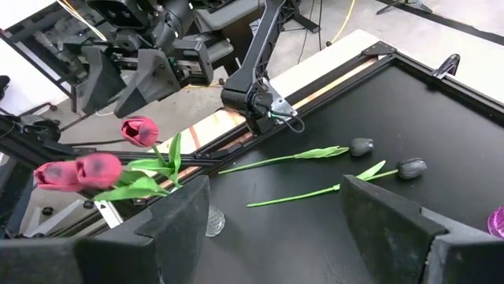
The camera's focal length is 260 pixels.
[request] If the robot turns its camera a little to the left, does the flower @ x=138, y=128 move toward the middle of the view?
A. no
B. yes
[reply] B
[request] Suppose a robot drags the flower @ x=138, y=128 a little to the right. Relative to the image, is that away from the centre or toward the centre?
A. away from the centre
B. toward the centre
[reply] B
